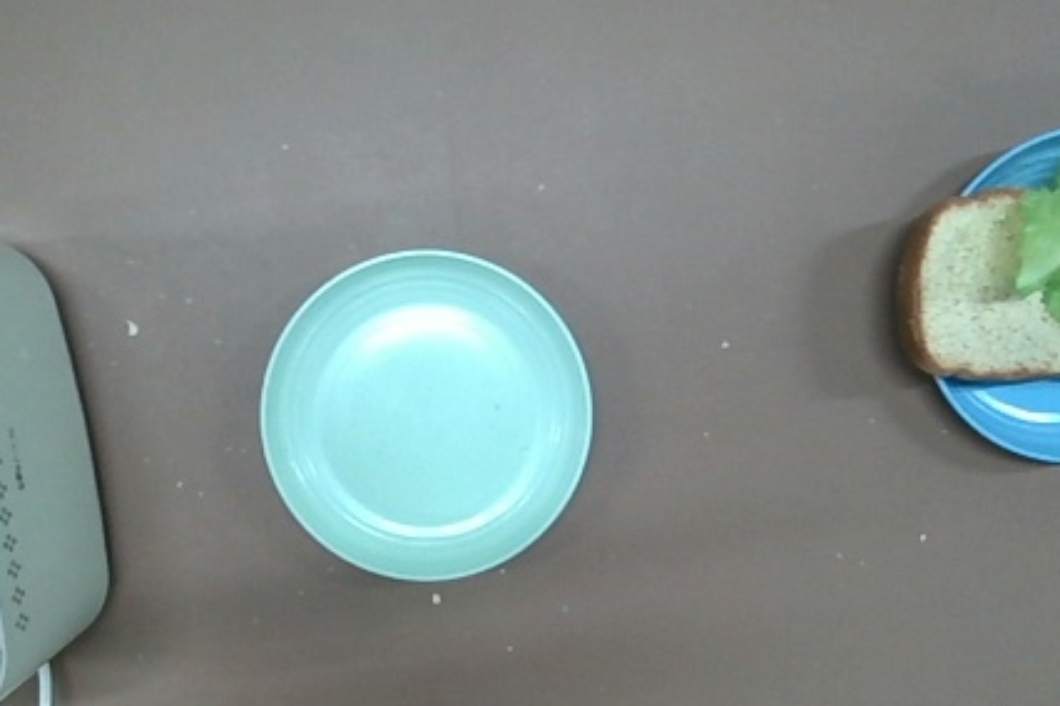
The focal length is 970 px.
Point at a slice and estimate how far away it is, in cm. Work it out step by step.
Location: (969, 329)
Opposite edges: (1003, 190), (1010, 378)
Span in the image = √((1010 − 1003)² + (378 − 190)²) = 188 px
Actual span ≈ 10.9 cm
Depth = focal length × actual span / span in the image = 970 × 10.9 / 188 = 56.2 cm
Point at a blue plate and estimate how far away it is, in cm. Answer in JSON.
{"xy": [1041, 421], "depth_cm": 59.3}
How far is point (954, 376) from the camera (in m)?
0.56
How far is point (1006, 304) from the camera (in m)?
0.56
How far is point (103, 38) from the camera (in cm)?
56.9
